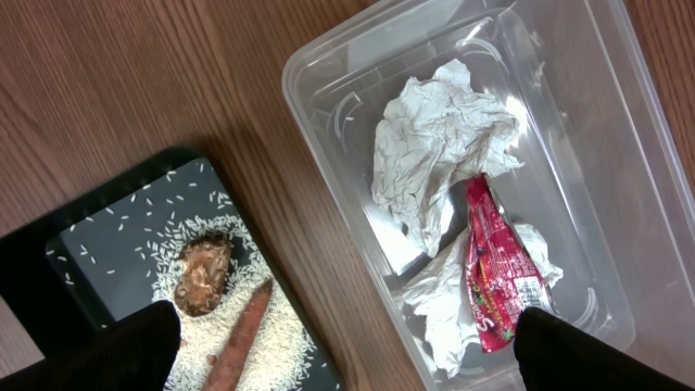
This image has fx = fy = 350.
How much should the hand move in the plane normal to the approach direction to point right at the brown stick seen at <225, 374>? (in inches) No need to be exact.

Left 4 inches, down 7 inches

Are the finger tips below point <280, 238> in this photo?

Yes

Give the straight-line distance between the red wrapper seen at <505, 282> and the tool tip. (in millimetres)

218 millimetres

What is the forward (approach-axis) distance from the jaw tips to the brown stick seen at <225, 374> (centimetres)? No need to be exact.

12 centimetres

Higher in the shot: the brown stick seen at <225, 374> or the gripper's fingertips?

The gripper's fingertips

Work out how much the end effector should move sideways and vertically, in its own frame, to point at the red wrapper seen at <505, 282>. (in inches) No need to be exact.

Right 5 inches, down 4 inches

